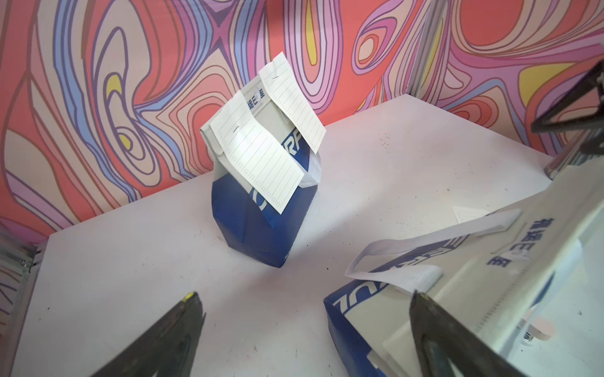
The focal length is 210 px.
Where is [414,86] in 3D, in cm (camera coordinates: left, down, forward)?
(-43.7, -36.5, 83.0)

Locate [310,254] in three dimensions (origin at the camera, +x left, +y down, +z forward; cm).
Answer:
(-1.4, 12.2, 39.8)

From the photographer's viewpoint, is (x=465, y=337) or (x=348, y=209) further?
(x=348, y=209)

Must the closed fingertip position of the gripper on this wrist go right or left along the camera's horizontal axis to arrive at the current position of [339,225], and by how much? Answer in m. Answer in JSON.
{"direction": "right", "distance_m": 0.075}

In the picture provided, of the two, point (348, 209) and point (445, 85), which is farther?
point (445, 85)

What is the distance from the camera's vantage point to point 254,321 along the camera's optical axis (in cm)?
32.7

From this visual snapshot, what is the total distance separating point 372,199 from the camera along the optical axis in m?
0.478

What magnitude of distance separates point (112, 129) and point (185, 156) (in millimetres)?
142

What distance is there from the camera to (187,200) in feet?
1.636

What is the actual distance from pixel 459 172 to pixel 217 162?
56.1 centimetres

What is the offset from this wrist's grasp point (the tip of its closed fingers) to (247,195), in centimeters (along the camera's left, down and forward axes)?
(7.2, -3.8, 17.8)

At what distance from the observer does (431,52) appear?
0.751 m

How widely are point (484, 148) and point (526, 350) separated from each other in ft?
1.535

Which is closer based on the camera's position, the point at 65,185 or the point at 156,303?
the point at 156,303

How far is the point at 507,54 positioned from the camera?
58.5 centimetres

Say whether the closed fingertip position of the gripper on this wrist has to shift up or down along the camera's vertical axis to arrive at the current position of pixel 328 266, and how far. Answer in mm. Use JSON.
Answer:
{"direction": "down", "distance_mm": 87}

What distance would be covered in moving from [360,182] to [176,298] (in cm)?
43.0

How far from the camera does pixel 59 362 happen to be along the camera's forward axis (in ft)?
0.990

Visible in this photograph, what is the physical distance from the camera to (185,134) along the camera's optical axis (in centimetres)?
50.2

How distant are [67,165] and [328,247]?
52.9cm

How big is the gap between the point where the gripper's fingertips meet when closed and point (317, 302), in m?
0.277

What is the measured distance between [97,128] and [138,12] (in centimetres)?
21.5

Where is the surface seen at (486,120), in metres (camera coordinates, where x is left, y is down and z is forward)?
(-0.596, -0.198, 0.686)

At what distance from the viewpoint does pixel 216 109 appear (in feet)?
1.676

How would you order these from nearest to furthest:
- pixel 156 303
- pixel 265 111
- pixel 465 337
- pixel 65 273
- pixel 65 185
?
pixel 465 337 < pixel 265 111 < pixel 156 303 < pixel 65 273 < pixel 65 185

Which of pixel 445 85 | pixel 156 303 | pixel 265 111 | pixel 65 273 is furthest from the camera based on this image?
pixel 445 85

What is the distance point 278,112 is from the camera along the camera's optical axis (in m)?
0.317
